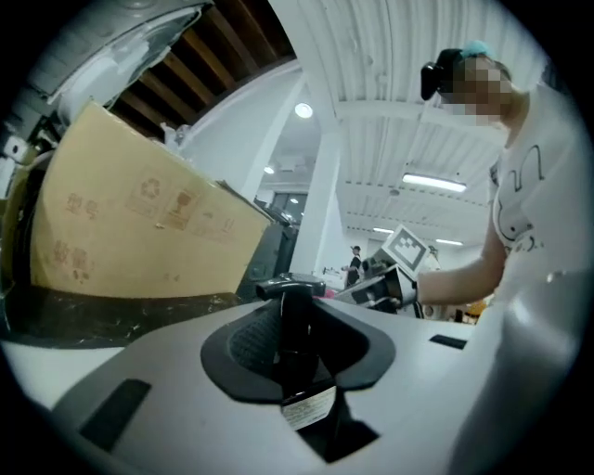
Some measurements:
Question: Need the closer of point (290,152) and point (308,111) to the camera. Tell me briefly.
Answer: point (308,111)

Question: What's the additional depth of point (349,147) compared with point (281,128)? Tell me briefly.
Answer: Looks like 1.27 meters.

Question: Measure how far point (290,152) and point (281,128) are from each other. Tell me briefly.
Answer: Roughly 2.21 meters.

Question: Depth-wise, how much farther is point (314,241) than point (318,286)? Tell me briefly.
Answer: My estimate is 1.23 meters.

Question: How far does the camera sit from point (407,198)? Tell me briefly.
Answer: About 2.84 meters.

